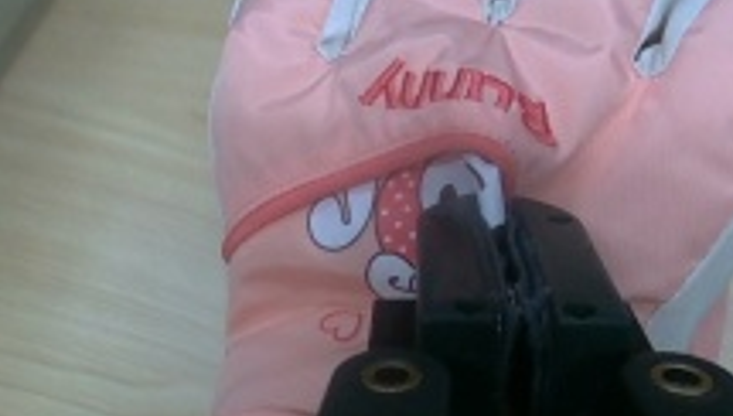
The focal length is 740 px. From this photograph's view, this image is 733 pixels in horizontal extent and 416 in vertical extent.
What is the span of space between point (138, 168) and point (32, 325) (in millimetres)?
62

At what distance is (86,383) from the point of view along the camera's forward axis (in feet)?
0.723

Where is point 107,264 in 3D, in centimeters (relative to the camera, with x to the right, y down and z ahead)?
(-8.2, 1.8, 24.1)

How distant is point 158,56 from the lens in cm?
29.0

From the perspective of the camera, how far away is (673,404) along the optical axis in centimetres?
6.5

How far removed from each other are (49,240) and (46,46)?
0.296 feet

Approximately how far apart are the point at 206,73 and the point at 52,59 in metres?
0.061

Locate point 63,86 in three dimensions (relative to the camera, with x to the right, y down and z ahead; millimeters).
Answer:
(-112, -45, 284)

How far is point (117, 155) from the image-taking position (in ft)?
0.869

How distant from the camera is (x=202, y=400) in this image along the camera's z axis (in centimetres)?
21.5

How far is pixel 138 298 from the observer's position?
234mm

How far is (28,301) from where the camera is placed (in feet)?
0.776

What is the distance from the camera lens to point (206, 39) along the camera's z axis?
29.2 centimetres

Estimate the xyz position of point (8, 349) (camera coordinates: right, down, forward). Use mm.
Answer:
(-107, 43, 228)

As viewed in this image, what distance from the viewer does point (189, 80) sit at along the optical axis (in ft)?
0.923

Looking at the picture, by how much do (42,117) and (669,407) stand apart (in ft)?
0.857
